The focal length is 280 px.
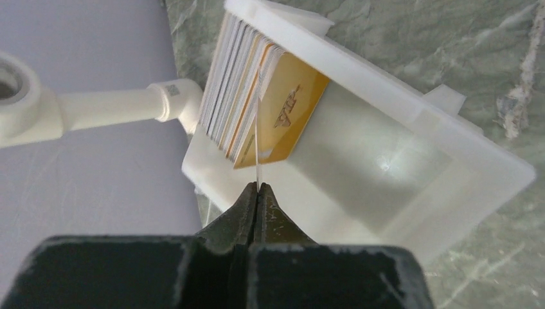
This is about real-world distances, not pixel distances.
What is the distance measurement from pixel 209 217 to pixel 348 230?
17.8 cm

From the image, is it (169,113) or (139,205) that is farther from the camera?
(139,205)

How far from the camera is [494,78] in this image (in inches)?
5.66

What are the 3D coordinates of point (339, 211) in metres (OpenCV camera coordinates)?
(0.053, 0.044, 0.220)

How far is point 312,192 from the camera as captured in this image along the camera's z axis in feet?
0.743

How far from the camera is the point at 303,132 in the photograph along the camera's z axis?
0.221 m

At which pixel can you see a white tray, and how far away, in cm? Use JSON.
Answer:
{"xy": [411, 174], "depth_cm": 18.1}

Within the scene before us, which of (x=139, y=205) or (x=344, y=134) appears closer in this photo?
(x=344, y=134)

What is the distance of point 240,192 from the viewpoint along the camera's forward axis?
19.1cm

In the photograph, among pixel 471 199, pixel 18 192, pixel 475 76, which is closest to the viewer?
pixel 471 199

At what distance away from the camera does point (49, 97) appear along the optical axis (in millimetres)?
171

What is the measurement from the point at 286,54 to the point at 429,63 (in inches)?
3.26

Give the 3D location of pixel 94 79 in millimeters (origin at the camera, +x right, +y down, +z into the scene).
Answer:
(-164, -71, 254)

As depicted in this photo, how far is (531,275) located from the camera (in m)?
0.159

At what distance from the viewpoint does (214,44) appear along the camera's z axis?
9.76 inches

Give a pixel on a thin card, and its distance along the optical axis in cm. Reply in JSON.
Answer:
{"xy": [259, 142], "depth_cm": 19.7}

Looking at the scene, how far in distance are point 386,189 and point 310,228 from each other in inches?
2.44

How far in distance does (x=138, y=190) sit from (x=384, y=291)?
1.014 feet

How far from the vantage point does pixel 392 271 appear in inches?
1.24
